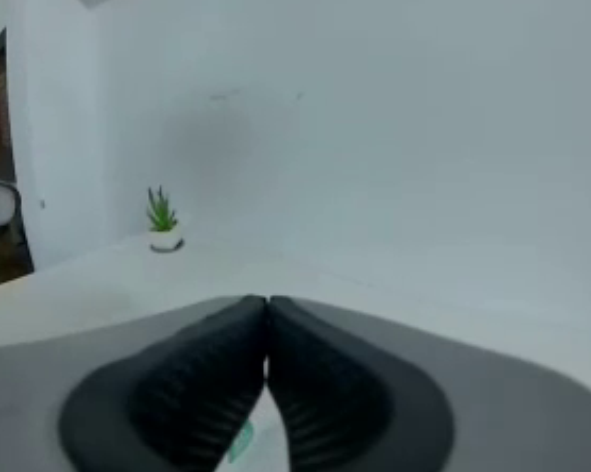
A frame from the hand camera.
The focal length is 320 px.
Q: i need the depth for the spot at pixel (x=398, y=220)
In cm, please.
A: Its depth is about 45.1 centimeters.
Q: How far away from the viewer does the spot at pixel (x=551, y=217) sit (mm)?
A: Close to 344 millimeters.
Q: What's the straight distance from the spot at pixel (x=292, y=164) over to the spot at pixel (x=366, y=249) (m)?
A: I'd say 0.177 meters.
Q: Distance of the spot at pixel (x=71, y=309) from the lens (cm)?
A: It's about 42.7 centimeters away.
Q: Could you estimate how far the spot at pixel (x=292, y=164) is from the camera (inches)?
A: The depth is 20.0 inches.
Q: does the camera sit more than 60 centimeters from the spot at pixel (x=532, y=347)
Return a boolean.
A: false
